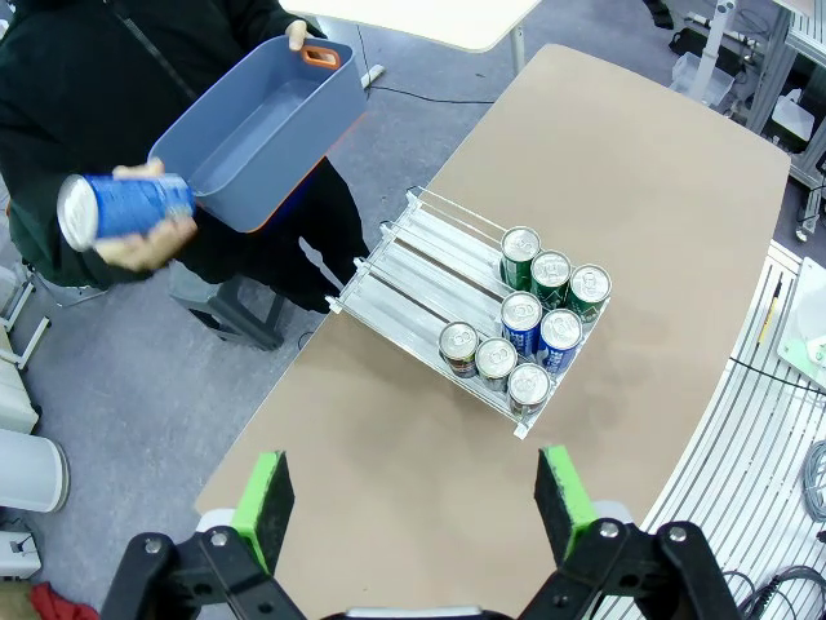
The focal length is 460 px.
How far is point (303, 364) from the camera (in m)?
0.75
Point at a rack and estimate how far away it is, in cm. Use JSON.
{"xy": [431, 271], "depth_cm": 75.3}
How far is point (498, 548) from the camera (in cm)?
59.4
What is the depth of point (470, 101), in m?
2.04
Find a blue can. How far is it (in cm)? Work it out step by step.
Pixel: (520, 306)
Edge pixels: (502, 324), (538, 324)
Apparent span = 538 − 502 = 36 px
Real span ≈ 4.4 cm
Depth = focal length × real span / apparent span = 460 × 4.4 / 36 = 56.2 cm
